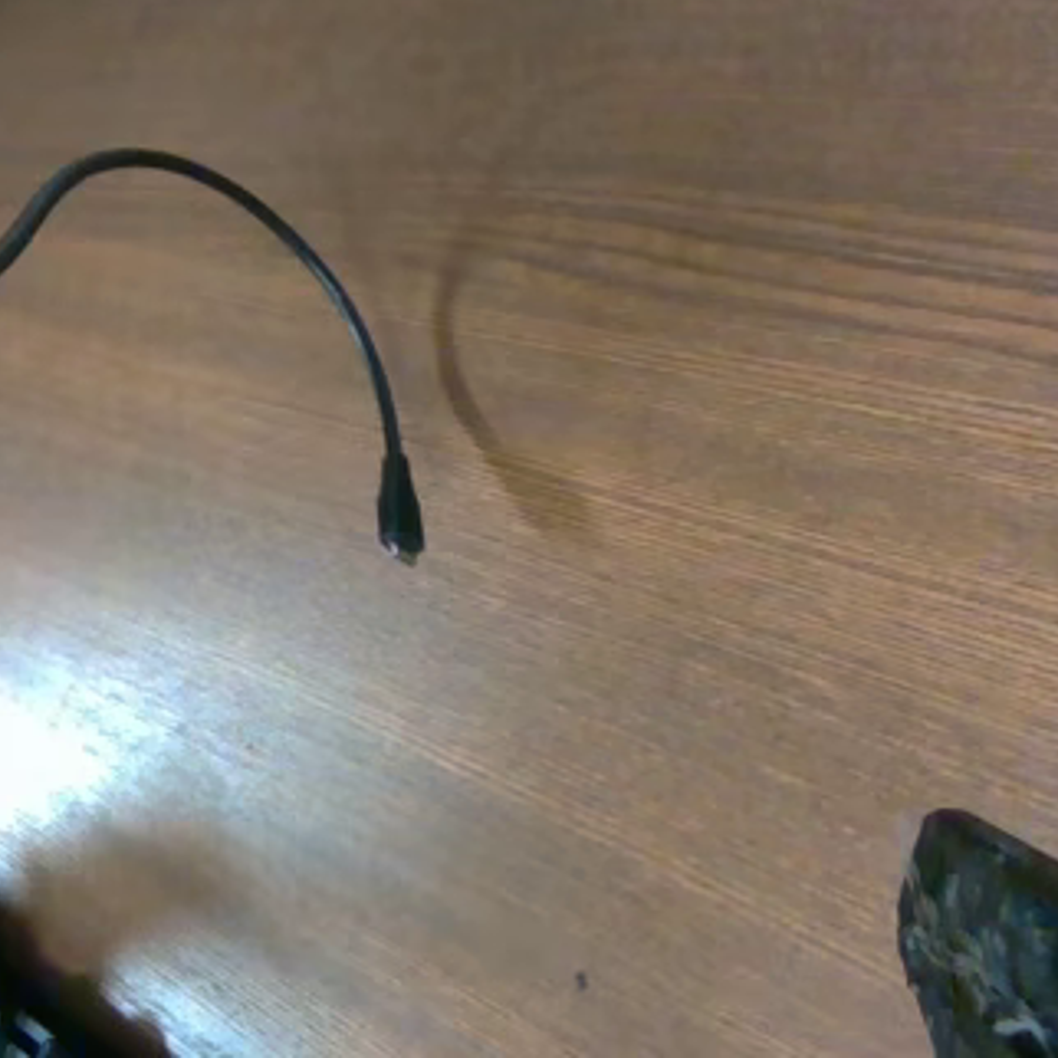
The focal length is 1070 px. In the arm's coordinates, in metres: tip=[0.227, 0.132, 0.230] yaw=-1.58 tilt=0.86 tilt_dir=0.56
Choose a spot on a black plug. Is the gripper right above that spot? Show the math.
Black plug: pixel (395, 484)
Where the gripper would land: (862, 789)
Offset right in the image ≈ -0.148 m
Offset up in the image ≈ 0.104 m
Image right, in the arm's axes = (cos(yaw), sin(yaw)) = (cos(-1.58), sin(-1.58)) = (-0.009, -1.000)
Image up, in the arm's axes = (-sin(yaw), cos(yaw)) = (1.000, -0.009)
Move = offset right × image right + offset up × image up = -0.148 × (-0.009, -1.000) + 0.104 × (1.000, -0.009) = (0.105, 0.147) m
New position = tip + move = (0.227, 0.132) + (0.105, 0.147) = (0.332, 0.279) m
Distance to move = √(0.105² + 0.147²) = 0.181 m
Lined up (within 0.02 m)? 0.181 ≥ 0.02, so no
